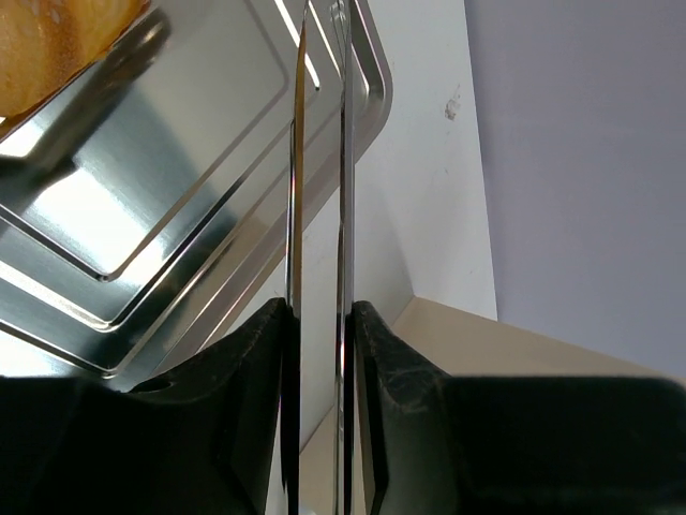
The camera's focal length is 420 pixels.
Taking depth into account, the point at (38, 103) and the point at (622, 140) are 501 millimetres apart.
Going straight from the point at (572, 127) to the point at (49, 258) covers 495 millimetres.
Between the point at (572, 127) and the point at (38, 103), the one more in the foreground is the point at (38, 103).
In the real scene, the point at (399, 83) and the point at (93, 30) are separated by 266 millimetres, point to point.
Between the point at (49, 258) and the point at (399, 83), the one closer to the camera is the point at (49, 258).
Comparing the point at (622, 140) with the point at (594, 394), the object at greater depth is the point at (622, 140).
Measured from the camera, the point at (93, 30) is 175 millimetres away.
